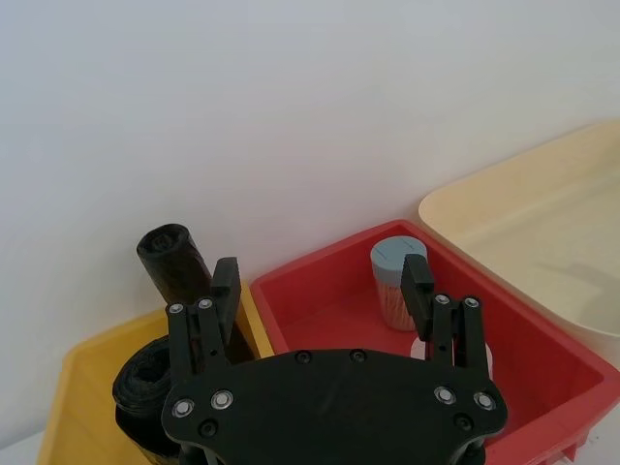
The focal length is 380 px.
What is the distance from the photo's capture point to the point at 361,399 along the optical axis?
0.103 meters

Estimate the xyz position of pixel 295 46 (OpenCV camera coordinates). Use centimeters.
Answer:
(-1.1, -15.7, 31.7)

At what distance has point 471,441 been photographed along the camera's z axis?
0.094m

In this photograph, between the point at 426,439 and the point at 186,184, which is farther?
the point at 186,184

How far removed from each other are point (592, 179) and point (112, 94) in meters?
0.573

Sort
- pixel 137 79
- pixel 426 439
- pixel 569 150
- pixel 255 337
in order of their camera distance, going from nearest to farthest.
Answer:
pixel 426 439
pixel 137 79
pixel 255 337
pixel 569 150

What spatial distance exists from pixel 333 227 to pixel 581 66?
1.167 ft

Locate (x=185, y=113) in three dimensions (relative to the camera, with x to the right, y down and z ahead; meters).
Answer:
(-0.099, -0.096, 0.304)

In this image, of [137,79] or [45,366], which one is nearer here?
[137,79]

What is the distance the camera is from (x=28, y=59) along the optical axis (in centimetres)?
25.3

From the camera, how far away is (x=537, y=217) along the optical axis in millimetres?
484

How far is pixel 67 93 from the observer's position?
0.878ft

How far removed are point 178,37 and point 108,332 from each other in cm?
28.5

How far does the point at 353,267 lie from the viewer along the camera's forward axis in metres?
0.429

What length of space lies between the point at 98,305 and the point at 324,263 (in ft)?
0.745

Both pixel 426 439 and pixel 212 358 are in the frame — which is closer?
pixel 426 439

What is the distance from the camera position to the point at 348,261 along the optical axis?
42.2 centimetres

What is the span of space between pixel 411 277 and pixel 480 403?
0.067 meters

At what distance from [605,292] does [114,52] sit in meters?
0.480

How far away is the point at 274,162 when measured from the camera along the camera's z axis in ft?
1.150

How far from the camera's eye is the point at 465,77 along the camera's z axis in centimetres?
39.6

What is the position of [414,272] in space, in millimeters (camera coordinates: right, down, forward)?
(45, 17, 163)

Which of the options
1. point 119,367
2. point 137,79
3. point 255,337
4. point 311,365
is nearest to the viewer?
point 311,365
